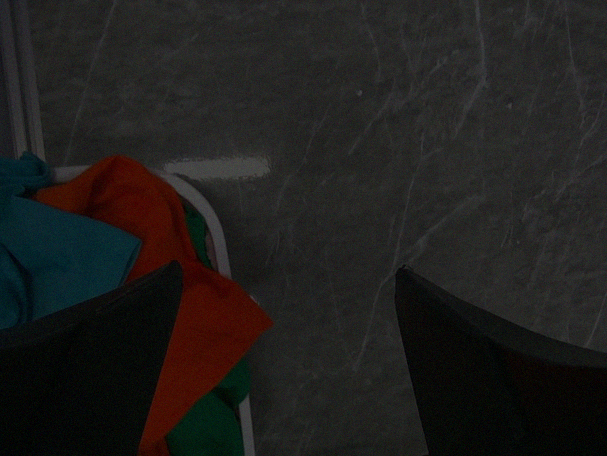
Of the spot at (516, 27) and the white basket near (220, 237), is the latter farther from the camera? No
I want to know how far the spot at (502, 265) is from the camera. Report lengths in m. 0.438
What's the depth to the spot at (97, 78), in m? 0.365
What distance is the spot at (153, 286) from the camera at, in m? 0.122
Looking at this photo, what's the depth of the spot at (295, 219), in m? 0.403
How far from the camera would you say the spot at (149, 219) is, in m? 0.291
